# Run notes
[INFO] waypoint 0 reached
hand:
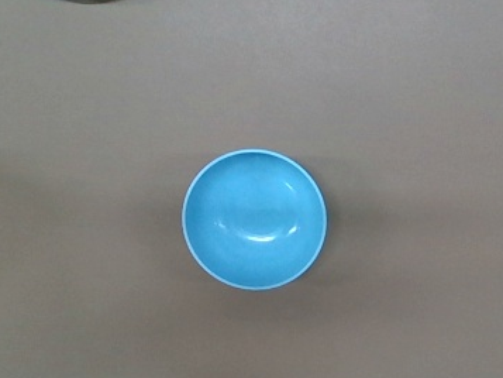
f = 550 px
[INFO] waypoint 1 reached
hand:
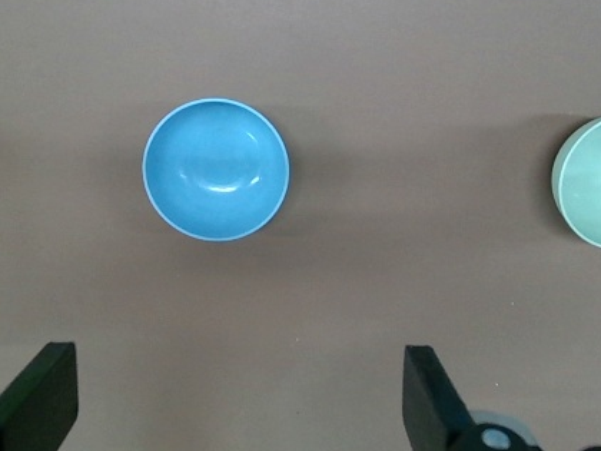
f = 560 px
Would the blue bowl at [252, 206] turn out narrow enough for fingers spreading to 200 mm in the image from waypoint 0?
Yes.
